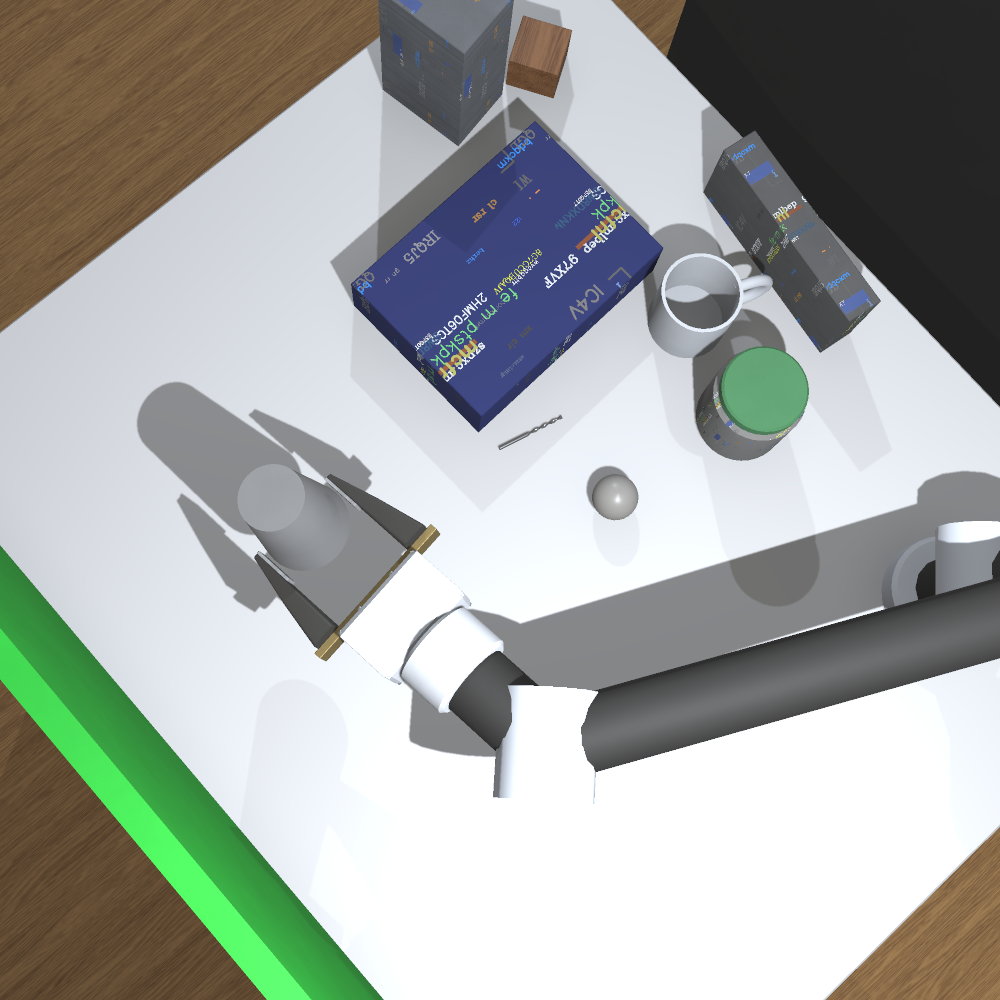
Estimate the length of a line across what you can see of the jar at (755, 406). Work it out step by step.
Real span ~ 7.7 cm
Endpoints: (719, 370), (784, 435)
Span in the image = sqrt((784 - 719)**2 + (435 - 370)**2) = 92 px
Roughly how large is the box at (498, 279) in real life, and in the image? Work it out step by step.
Real span ~ 22.6 cm
Endpoints: (410, 362), (600, 185)
Span in the image = sqrt((600 - 410)**2 + (362 - 185)**2) = 260 px
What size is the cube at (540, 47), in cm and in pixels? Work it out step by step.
Real span ~ 6.1 cm
Endpoints: (527, 90), (548, 23)
Span in the image = sqrt((548 - 527)**2 + (90 - 23)**2) = 70 px
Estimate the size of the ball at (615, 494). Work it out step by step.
Real span ~ 3.8 cm
Endpoints: (615, 474), (615, 519)
Span in the image = 519 - 474 = 45 px
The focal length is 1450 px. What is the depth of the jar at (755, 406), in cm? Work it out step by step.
Depth = focal length * real span / span in the image = 1450 * 7.7 / 92 = 121.4 cm
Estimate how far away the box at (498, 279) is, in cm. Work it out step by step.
Depth = focal length * real span / span in the image = 1450 * 22.6 / 260 = 126.0 cm
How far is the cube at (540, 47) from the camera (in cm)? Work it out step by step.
Depth = focal length * real span / span in the image = 1450 * 6.1 / 70 = 126.4 cm
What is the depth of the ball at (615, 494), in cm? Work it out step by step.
Depth = focal length * real span / span in the image = 1450 * 3.8 / 45 = 122.4 cm
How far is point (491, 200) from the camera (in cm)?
125.1
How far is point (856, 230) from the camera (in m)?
2.03
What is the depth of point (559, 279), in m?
1.24
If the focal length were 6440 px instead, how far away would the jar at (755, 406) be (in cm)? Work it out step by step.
Depth = focal length * real span / span in the image = 6440 * 7.7 / 92 = 539.0 cm
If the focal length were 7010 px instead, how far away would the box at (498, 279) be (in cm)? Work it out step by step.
Depth = focal length * real span / span in the image = 7010 * 22.6 / 260 = 609.3 cm
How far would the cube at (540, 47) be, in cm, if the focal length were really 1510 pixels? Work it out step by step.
Depth = focal length * real span / span in the image = 1510 * 6.1 / 70 = 131.6 cm
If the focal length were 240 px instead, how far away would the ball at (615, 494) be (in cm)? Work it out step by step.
Depth = focal length * real span / span in the image = 240 * 3.8 / 45 = 20.3 cm
